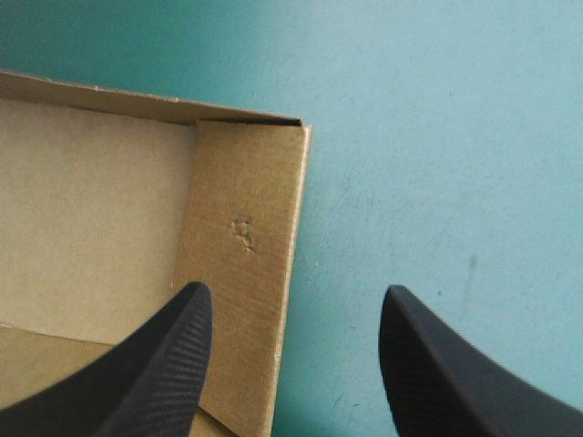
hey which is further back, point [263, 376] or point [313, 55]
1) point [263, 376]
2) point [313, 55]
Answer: 2
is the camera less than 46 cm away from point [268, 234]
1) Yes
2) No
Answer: 1
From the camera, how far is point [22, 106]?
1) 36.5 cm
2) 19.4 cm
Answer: 1
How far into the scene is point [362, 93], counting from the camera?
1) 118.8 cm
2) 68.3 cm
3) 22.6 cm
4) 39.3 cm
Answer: 4
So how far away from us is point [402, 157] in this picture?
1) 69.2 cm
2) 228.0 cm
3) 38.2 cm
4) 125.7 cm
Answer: 3
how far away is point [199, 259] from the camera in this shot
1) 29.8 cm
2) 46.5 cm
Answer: 1
